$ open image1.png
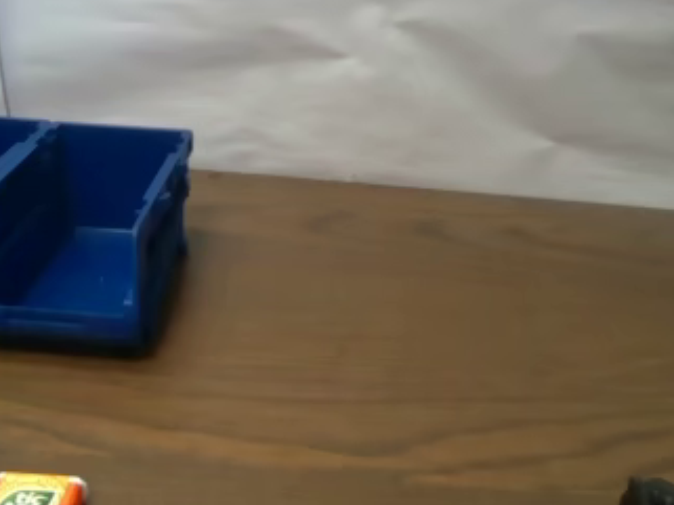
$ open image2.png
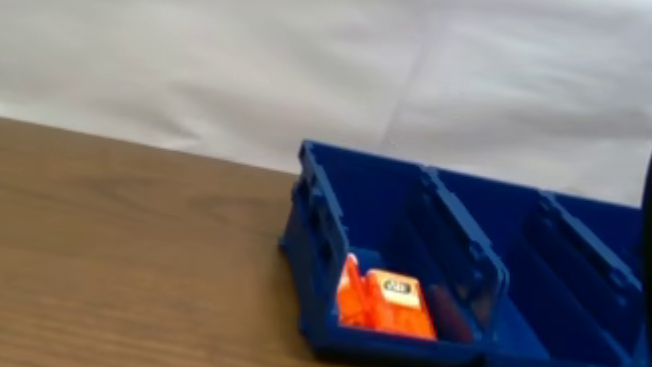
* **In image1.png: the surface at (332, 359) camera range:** 0.39 meters
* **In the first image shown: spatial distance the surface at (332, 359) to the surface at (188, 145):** 0.16 meters
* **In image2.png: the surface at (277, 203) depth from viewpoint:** 0.58 meters
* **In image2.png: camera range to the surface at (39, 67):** 0.55 meters
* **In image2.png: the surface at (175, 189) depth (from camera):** 0.54 meters
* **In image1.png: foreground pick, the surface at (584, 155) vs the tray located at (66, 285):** the tray located at (66, 285)
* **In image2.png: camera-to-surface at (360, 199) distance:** 0.51 meters
